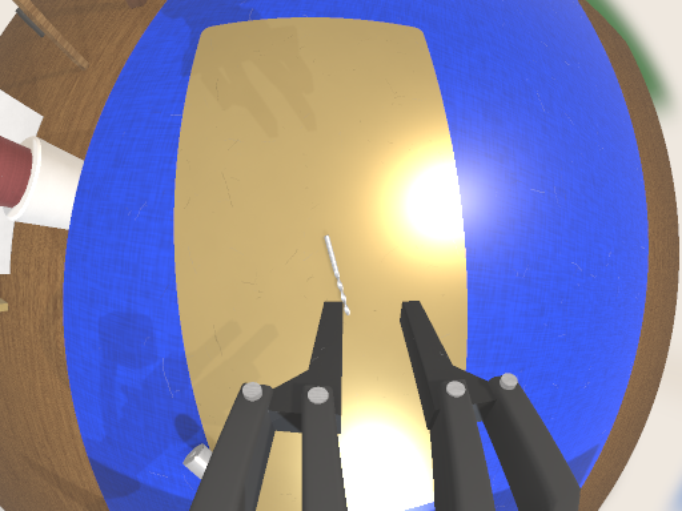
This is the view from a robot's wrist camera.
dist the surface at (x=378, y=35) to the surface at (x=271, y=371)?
30 centimeters
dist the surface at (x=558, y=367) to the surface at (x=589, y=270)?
12 centimeters
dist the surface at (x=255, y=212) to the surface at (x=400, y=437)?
21 centimeters
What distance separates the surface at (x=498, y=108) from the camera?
21 centimeters
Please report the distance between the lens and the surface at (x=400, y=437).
19 centimeters
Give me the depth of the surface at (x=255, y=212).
18 centimeters
